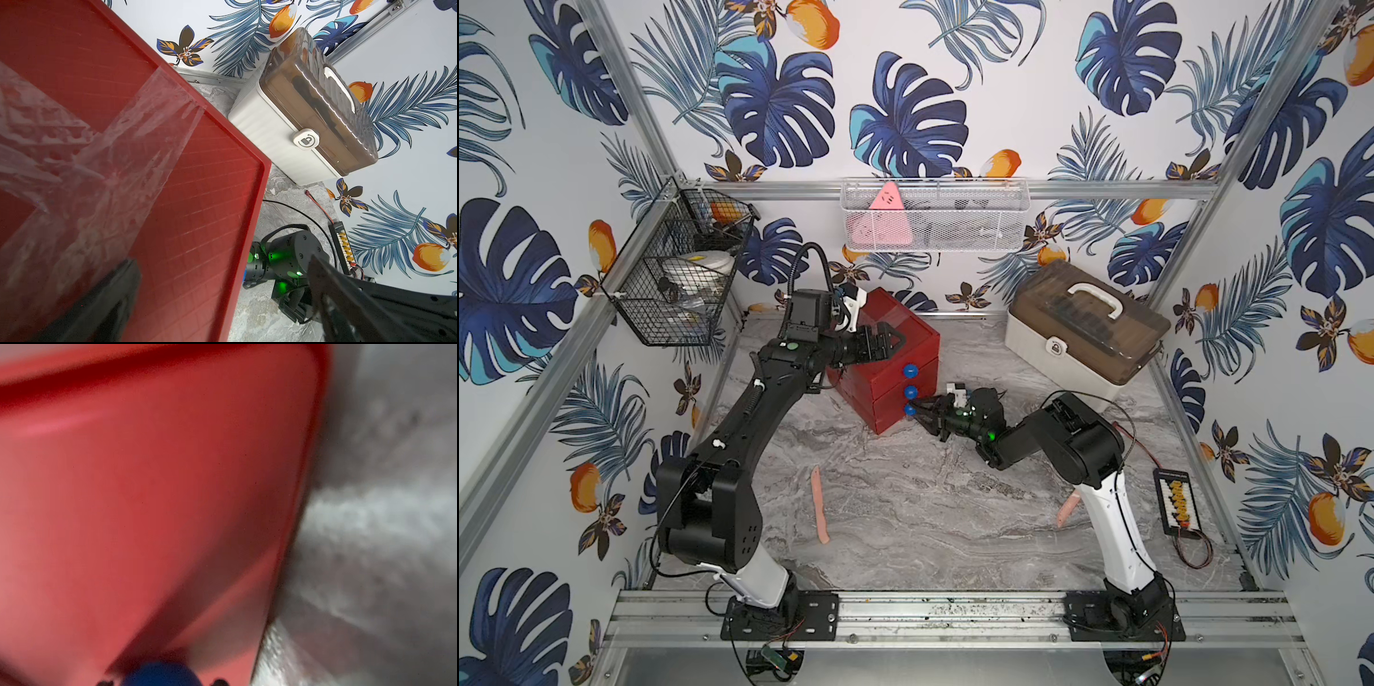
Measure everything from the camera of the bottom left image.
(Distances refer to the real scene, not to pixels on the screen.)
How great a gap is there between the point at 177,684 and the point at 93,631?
1.11 inches

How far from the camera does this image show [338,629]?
65 millimetres

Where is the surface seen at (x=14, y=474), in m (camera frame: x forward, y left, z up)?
(0.039, 0.029, 0.005)

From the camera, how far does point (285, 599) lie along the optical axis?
85 millimetres

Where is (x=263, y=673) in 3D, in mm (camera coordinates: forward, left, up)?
(127, -12, -57)

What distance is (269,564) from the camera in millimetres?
72

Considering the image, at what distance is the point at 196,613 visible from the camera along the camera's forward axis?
7.7 cm

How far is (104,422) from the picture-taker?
1.53 inches

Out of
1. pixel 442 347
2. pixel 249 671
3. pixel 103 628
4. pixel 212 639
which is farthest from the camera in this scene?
pixel 249 671

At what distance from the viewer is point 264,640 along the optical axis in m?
0.11

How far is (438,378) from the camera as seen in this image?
3.5 centimetres

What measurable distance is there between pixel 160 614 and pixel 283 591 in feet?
0.11

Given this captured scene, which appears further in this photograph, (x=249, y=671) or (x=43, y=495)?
(x=249, y=671)

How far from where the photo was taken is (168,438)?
44 mm

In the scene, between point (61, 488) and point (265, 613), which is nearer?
point (61, 488)

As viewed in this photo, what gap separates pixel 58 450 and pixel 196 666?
8.0cm

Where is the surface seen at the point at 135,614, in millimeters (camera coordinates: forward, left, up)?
(69, 21, -21)

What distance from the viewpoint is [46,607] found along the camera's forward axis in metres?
0.06

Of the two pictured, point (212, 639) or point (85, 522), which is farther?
point (212, 639)

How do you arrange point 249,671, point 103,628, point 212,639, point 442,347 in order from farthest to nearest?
point 249,671 → point 212,639 → point 103,628 → point 442,347

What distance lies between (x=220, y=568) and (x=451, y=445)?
1.70 inches

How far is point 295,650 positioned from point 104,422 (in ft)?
0.24

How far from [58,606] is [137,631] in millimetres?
22
